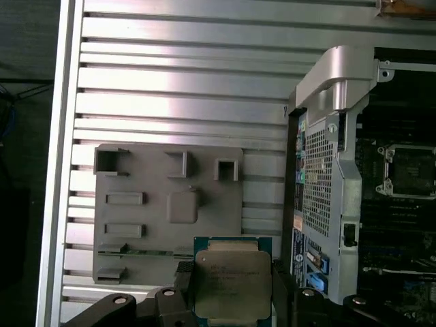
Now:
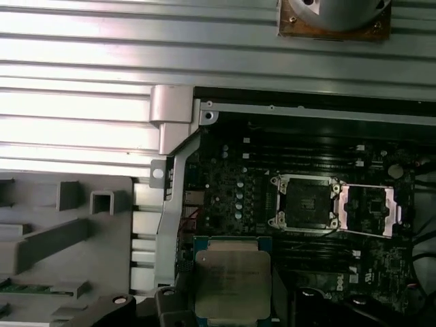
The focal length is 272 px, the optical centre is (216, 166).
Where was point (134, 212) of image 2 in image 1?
[244, 182]
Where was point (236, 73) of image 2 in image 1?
hidden
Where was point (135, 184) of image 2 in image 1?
[246, 155]
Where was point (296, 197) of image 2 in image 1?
[402, 166]
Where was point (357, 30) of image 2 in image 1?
out of view
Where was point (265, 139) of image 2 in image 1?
[373, 112]
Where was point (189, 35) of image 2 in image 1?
[293, 16]
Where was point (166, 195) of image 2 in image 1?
[339, 147]
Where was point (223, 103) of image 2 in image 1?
[399, 63]
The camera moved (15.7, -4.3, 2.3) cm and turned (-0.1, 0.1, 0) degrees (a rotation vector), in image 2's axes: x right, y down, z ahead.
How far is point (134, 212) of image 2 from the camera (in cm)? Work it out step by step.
In image 1: (244, 182)
Lens distortion: small
Corrected for the turn = (244, 182) rotated by (0.1, -0.1, 0) degrees = (244, 182)
Disparity in x = 244 − 134 = 110 px
Pixels from centre = 244 − 216 = 28 px
Depth = (focal length × move right − pixels from centre × move ahead) ÷ disparity = (272 × 15.7 − 28 × 2.3) ÷ 110 = (4270.4 − 64.4) ÷ 110 = 4206 ÷ 110 = 38.2 cm
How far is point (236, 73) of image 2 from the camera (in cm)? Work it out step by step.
In image 1: hidden, so can't triangulate
Estimated depth ≈ 38.9 cm
